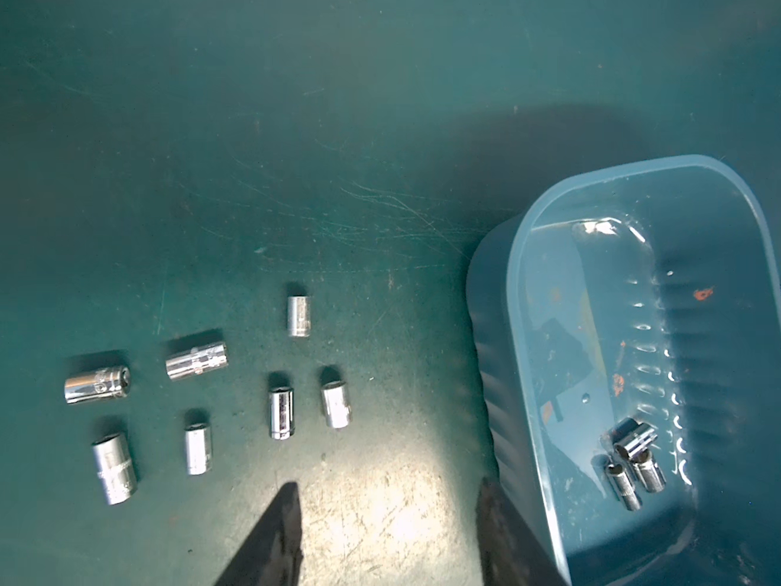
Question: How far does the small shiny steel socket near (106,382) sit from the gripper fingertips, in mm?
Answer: 147 mm.

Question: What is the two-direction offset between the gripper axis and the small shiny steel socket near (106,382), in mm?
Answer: Left: 124 mm / down: 41 mm.

